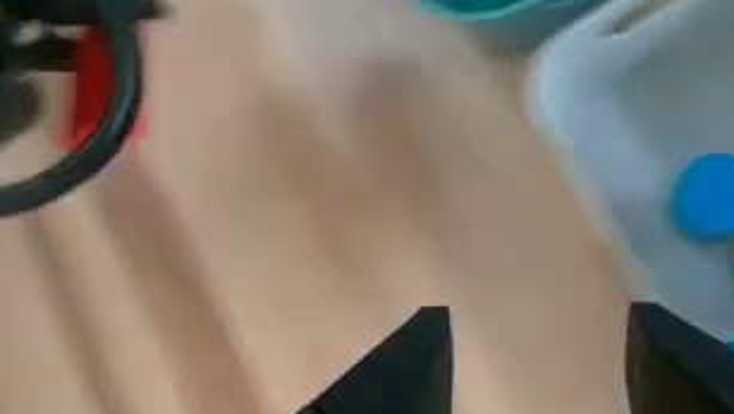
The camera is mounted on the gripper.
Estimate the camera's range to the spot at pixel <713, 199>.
Somewhere near 27.7 centimeters.
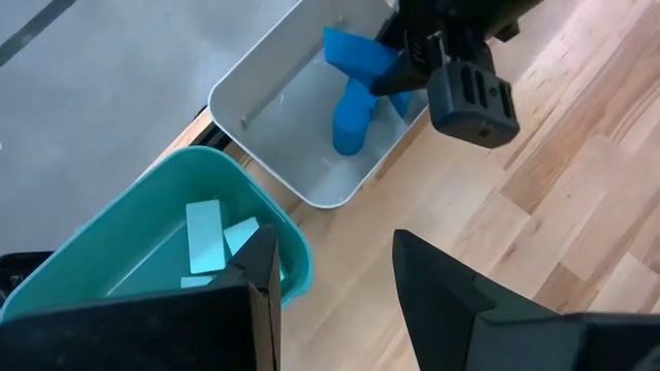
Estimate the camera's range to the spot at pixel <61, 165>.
Somewhere near 119.8 centimeters.
